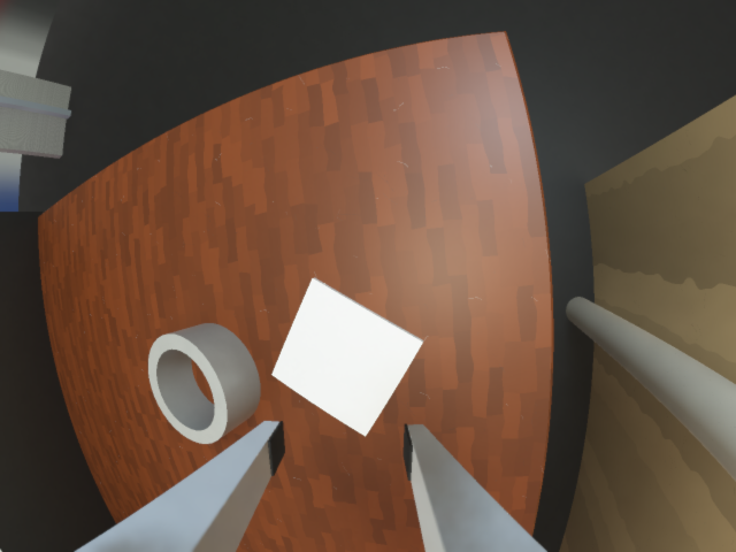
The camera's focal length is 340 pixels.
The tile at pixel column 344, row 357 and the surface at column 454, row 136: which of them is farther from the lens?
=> the tile at pixel column 344, row 357
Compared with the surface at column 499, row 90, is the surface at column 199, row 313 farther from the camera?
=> yes
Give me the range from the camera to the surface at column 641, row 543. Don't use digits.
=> four hundred twenty-two millimetres
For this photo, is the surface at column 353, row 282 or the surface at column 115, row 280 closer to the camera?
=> the surface at column 353, row 282
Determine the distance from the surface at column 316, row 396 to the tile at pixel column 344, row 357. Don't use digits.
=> forty-four millimetres
